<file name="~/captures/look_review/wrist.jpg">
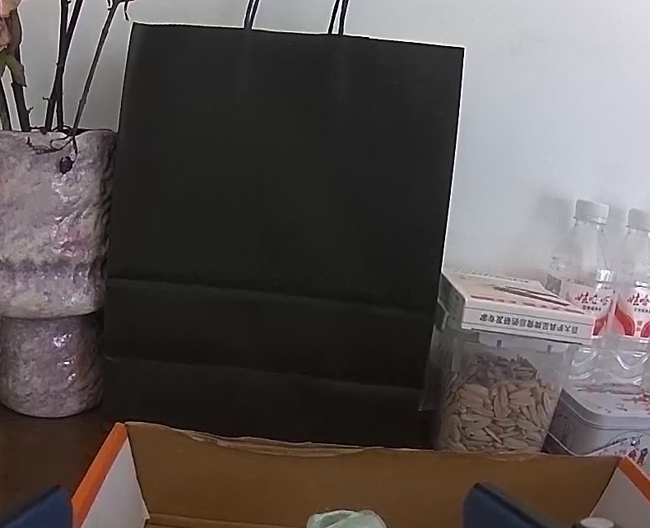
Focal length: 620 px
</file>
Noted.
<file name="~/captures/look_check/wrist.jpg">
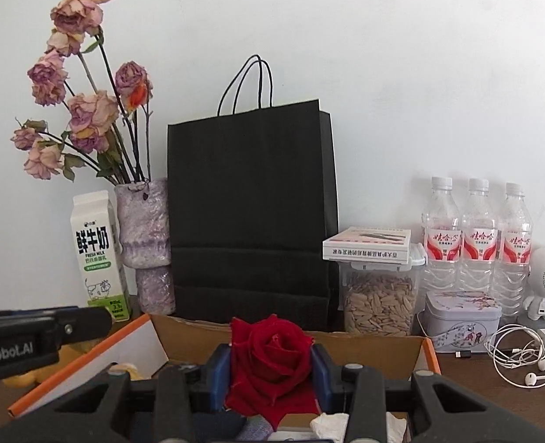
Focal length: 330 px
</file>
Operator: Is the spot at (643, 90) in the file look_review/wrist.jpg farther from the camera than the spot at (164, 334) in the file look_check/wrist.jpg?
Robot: Yes
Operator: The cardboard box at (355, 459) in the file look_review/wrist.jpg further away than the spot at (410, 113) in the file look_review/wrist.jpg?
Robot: No
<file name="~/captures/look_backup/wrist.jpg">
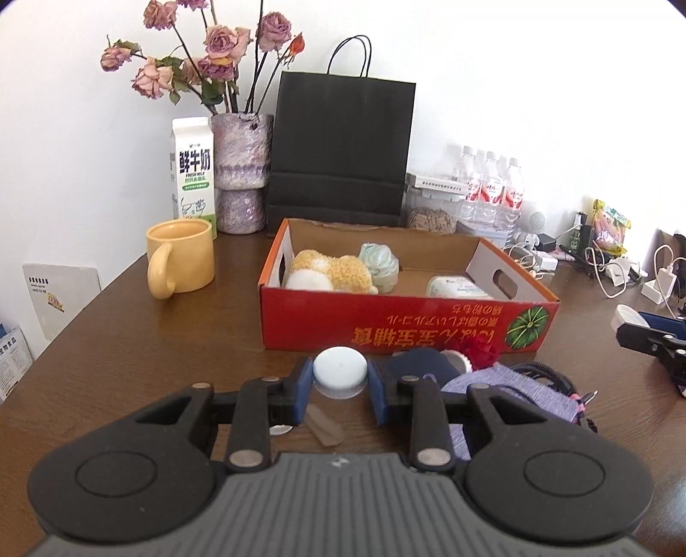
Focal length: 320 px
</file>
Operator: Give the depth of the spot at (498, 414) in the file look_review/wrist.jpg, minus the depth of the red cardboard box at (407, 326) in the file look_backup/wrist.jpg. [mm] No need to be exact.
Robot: 175mm
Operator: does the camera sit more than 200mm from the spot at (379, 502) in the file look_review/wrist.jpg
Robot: Yes
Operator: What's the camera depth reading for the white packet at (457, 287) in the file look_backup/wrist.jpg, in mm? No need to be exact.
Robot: 374mm
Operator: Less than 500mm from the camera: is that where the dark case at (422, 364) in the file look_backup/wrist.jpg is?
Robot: Yes
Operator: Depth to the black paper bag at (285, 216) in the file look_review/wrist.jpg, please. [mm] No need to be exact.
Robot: 454mm
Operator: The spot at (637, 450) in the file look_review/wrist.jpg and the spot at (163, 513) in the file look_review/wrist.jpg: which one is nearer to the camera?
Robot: The spot at (163, 513) in the file look_review/wrist.jpg
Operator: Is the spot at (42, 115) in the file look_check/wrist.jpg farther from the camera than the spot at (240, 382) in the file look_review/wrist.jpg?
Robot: Yes
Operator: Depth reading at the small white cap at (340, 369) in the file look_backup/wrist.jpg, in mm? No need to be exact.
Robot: 136mm
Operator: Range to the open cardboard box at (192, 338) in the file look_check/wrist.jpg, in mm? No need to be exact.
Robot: 361mm
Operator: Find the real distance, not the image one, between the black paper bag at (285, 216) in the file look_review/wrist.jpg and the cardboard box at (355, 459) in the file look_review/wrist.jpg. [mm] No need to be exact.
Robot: 189mm
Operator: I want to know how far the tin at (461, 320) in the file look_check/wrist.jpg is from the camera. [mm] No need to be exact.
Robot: 354mm
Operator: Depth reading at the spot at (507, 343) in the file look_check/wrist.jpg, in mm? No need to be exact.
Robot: 344mm
